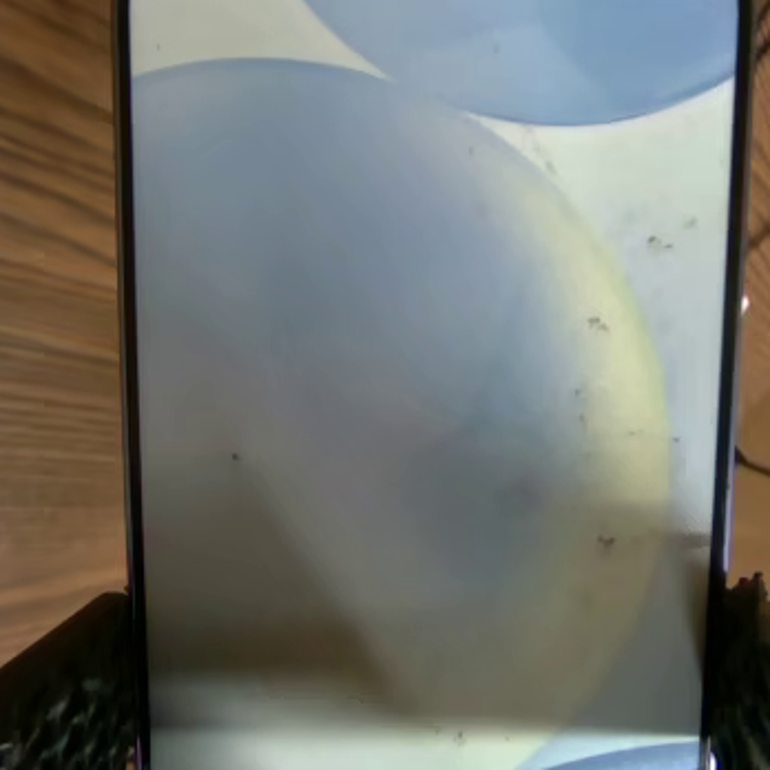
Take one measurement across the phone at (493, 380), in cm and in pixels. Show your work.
Real size ~ 7.0 cm
Edges: (125, 380), (733, 380)
Apparent size = 733 - 125 = 608 px
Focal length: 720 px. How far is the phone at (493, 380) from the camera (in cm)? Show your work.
Distance from the camera = focal length * real size / apparent size = 720 * 7.0 / 608 = 8.3 cm
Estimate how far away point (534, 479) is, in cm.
8.5
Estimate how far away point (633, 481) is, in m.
0.085
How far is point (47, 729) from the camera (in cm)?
6.9
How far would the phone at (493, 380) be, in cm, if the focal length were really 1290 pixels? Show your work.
Distance from the camera = focal length * real size / apparent size = 1290 * 7.0 / 608 = 14.9 cm
